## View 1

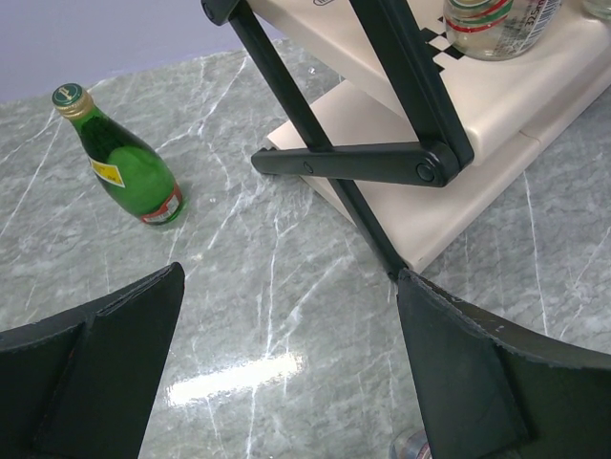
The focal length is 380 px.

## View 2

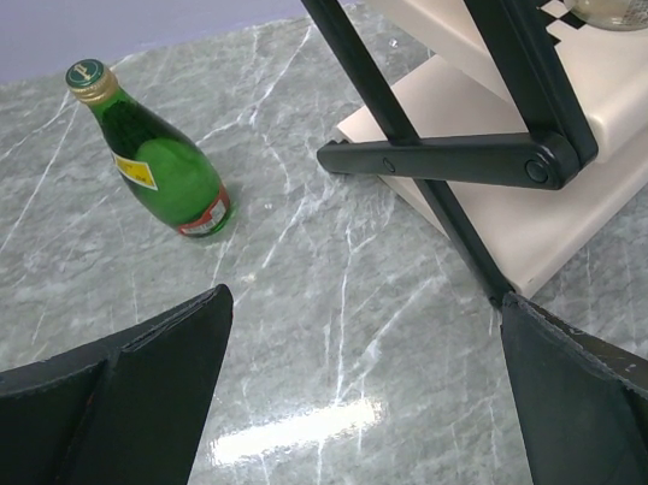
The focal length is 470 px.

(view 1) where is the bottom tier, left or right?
Right.

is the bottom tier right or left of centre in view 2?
Right.

